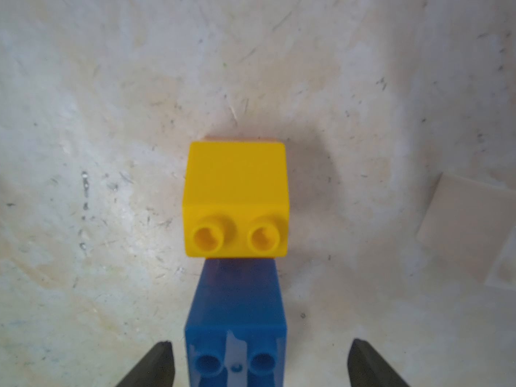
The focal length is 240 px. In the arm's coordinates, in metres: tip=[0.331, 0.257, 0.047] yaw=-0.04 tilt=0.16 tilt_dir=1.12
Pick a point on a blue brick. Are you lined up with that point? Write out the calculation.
Blue brick: at (235, 323)
Where the gripper would land: (265, 343)
Offset right in the image ≈ -0.010 m
Offset up in the image ≈ 0.023 m
Image right, in the arm's axes = (cos(yaw), sin(yaw)) = (cos(-0.04), sin(-0.04)) = (0.999, -0.040)
Image up, in the arm's axes = (-sin(yaw), cos(yaw)) = (0.040, 0.999)
Move = offset right * image right + offset up * image up = -0.010 * (0.999, -0.040) + 0.023 * (0.040, 0.999) = (-0.009, 0.023) m
Goal = tip + move = (0.331, 0.257) + (-0.009, 0.023) = (0.322, 0.280) m
Length of the move = sqrt((-0.009)^2 + 0.023^2) = 0.025 m
Lined up (within 0.02 m)? 0.025 >= 0.02, so no
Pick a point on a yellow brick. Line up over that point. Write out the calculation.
Yellow brick: at (235, 192)
Where the gripper would land: (265, 343)
Offset right in the image ≈ -0.009 m
Offset up in the image ≈ 0.059 m
Image right, in the arm's axes = (cos(yaw), sin(yaw)) = (cos(-0.04), sin(-0.04)) = (0.999, -0.040)
Image up, in the arm's axes = (-sin(yaw), cos(yaw)) = (0.040, 0.999)
Move = offset right * image right + offset up * image up = -0.009 * (0.999, -0.040) + 0.059 * (0.040, 0.999) = (-0.007, 0.059) m
Goal = tip + move = (0.331, 0.257) + (-0.007, 0.059) = (0.324, 0.316) m
Length of the move = sqrt((-0.007)^2 + 0.059^2) = 0.059 m
Lined up before the move (within 0.02 m)? 0.059 >= 0.02, so no
